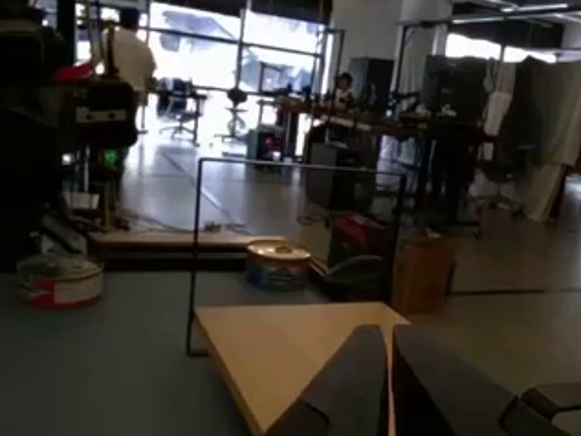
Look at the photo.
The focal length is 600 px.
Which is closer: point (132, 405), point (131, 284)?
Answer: Point (132, 405).
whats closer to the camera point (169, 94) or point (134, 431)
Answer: Point (134, 431).
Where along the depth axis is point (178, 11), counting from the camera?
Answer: 4.21 m.
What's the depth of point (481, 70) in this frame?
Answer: 3.75 m.
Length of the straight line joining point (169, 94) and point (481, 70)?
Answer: 2.01 m.
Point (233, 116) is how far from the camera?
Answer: 4.12 m.
